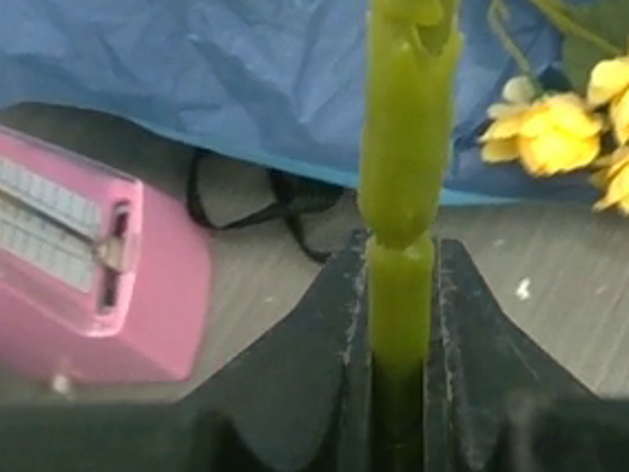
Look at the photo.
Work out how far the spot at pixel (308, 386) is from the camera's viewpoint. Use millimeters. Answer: 88 mm
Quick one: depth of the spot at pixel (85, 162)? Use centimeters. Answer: 46.0 cm
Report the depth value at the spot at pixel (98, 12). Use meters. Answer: 0.579 m
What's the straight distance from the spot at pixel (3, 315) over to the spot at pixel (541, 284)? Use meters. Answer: 0.251 m
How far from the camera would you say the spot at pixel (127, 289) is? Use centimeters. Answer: 46.4 cm
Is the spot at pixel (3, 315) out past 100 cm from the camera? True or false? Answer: false
